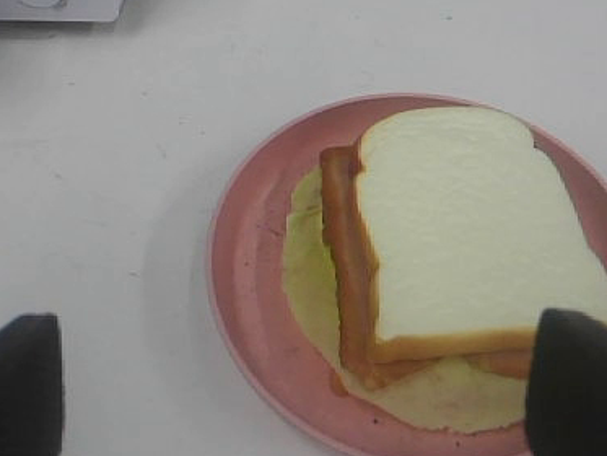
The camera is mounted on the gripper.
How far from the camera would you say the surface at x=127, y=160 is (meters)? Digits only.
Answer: 0.462
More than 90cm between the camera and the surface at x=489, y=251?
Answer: Nope
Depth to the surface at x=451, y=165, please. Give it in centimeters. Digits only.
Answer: 39.5
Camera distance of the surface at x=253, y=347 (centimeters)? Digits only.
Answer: 38.0
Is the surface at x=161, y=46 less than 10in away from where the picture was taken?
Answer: Nope
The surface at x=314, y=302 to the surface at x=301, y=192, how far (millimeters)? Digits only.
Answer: 65
